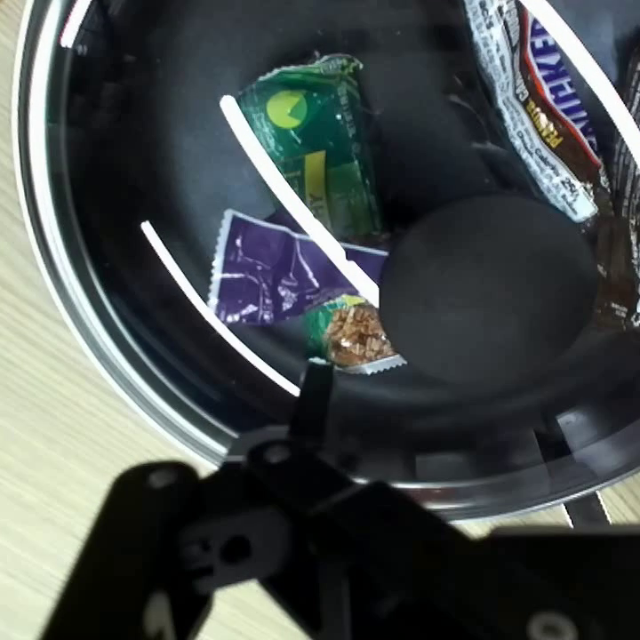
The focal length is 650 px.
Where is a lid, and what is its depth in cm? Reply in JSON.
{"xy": [267, 176], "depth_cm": 25.5}
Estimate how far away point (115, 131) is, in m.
0.25
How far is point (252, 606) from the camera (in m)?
0.41
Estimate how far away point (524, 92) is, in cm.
24.4
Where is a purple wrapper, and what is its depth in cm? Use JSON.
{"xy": [275, 276], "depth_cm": 22.8}
